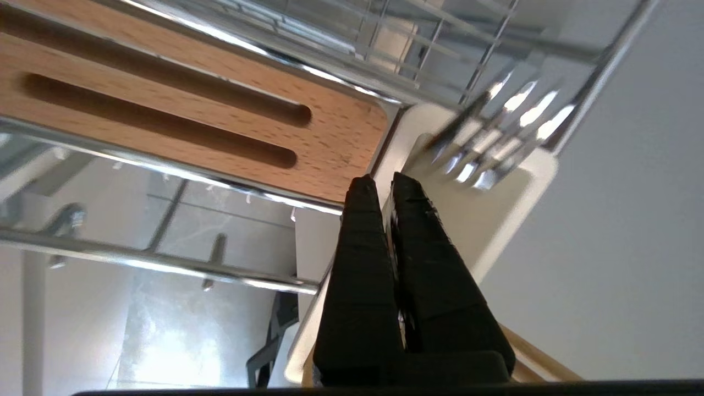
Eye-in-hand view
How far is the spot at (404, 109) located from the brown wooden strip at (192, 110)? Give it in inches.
3.1 in

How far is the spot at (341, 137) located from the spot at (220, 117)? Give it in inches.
1.8 in

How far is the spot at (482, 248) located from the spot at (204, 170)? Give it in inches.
5.2 in

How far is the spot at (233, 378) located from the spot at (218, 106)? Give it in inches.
44.1 in

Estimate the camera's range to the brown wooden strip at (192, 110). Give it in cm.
12.9 cm

